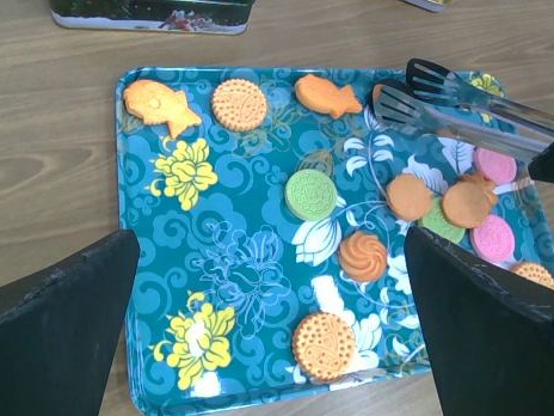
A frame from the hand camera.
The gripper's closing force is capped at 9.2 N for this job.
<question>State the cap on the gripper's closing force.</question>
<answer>The closing force is capped at 9.2 N.</answer>
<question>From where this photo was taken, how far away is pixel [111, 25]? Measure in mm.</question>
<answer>388 mm</answer>
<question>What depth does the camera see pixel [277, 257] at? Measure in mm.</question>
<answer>369 mm</answer>
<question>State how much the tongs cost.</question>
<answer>Can't tell from the photo</answer>
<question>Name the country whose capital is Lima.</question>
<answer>Peru</answer>
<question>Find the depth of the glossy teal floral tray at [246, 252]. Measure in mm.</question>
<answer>364 mm</answer>
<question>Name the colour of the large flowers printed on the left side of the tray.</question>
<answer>Yellow</answer>
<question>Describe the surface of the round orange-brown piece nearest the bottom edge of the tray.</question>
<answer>It has an embossed design in the middle and a ring of small bumps around its rim.</answer>
